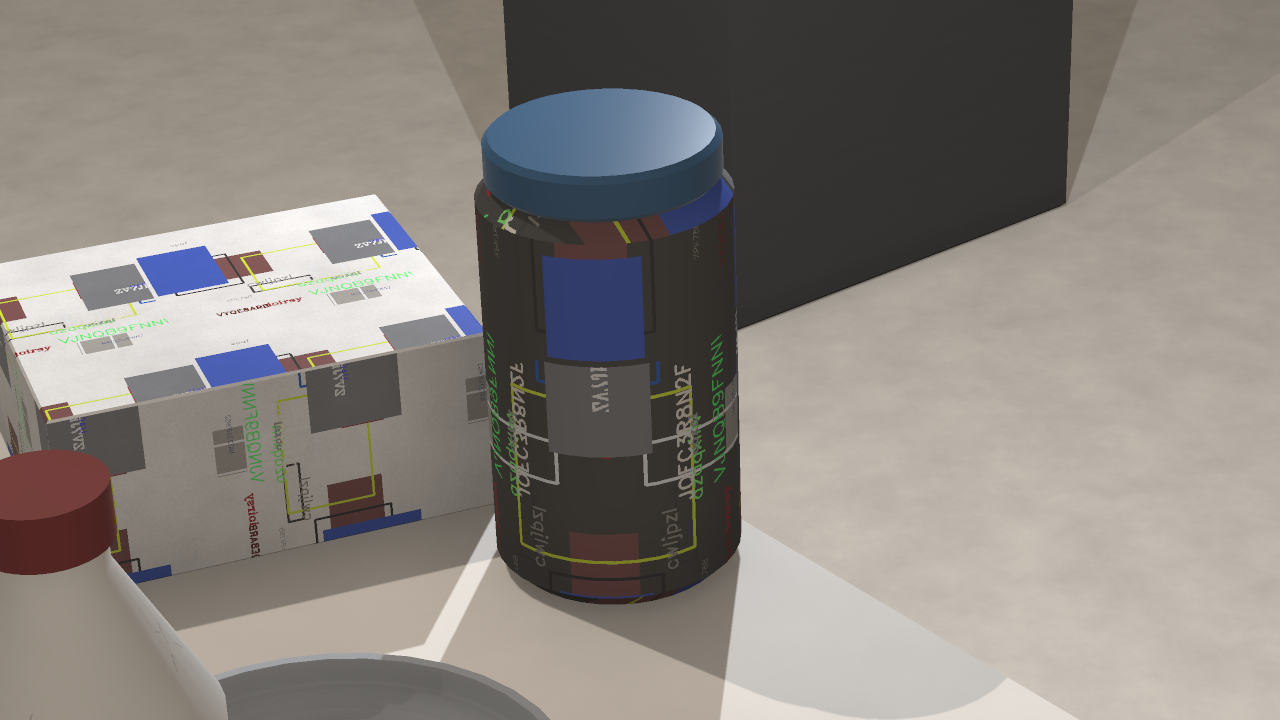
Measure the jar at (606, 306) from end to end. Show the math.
Actual span ≈ 16.3 cm
Endpoints: (602, 89), (612, 604)
Span in the image = √((612 − 602)² + (604 − 89)²) = 515 px
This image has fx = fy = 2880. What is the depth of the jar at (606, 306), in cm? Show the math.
Distance = focal length × actual span ÷ span in the image = 2880 × 16.3 ÷ 515 = 91.2 cm
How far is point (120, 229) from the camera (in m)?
2.818
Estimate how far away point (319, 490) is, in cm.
95.5
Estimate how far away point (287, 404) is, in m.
0.937
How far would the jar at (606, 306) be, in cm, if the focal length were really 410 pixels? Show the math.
Distance = focal length × actual span ÷ span in the image = 410 × 16.3 ÷ 515 = 13.0 cm
